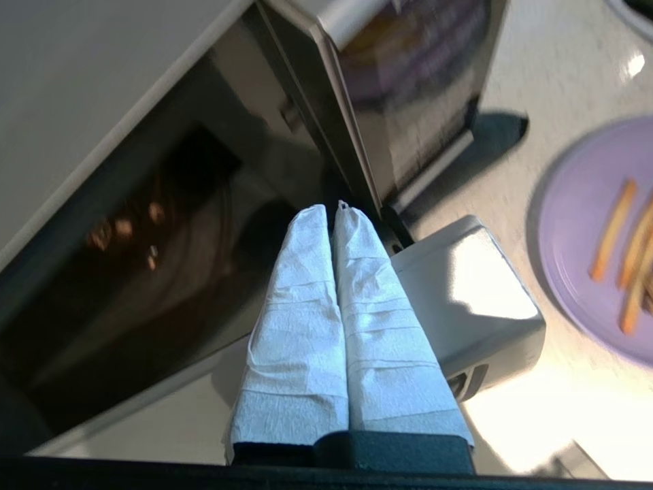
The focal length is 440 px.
**Question:** Compute the norm of the vector from the door located at <413, 89> to the point at <606, 462>. Answer in centimetres. Just the number.
**Answer:** 32.4

**Question:** Compute the norm of the vector from the point at <604, 266> to the point at <585, 459>. Answer in centimetres. Just the number.
**Answer:** 15.1

**Question:** Compute the norm of the vector from the point at <454, 78> to the point at <430, 22>. Answer in centimetres. Just the number.
**Answer:** 8.1

**Question:** Compute the norm of the vector from the point at <35, 77> to the point at <419, 62>. Answer in centimetres. Just the number.
**Answer:** 15.7

**Question:** What's the camera's distance to the door located at <413, 89>? Answer in centimetres. Just the number.
**Answer:** 22.4

**Question:** Could you estimate how far the point at <606, 462> is from the camera? Answer in centimetres. Just the number.
**Answer:** 35.3

